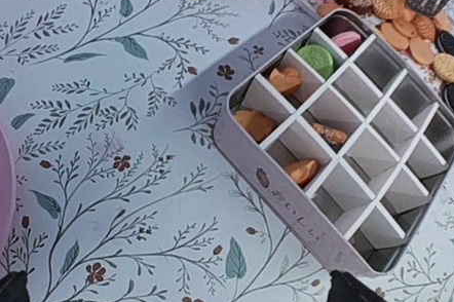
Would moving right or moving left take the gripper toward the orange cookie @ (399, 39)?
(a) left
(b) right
(b) right

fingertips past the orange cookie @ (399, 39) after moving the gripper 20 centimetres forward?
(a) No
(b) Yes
(a) No

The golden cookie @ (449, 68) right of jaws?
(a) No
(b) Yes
(b) Yes

